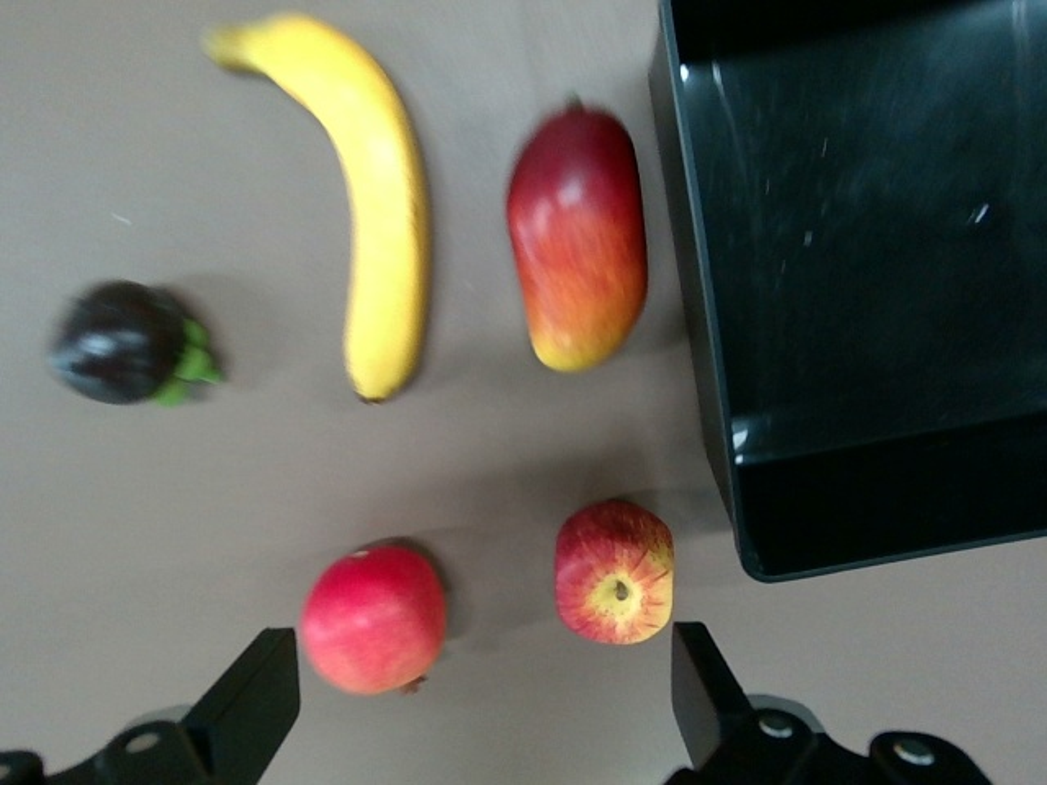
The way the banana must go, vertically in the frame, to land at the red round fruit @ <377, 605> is down.
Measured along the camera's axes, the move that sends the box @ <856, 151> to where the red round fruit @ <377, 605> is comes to 24 cm to the left, 23 cm down and 2 cm forward.
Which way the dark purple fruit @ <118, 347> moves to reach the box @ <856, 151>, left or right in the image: right.
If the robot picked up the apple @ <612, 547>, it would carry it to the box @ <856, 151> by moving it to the right in the frame.
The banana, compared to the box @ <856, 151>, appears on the left side in the image.
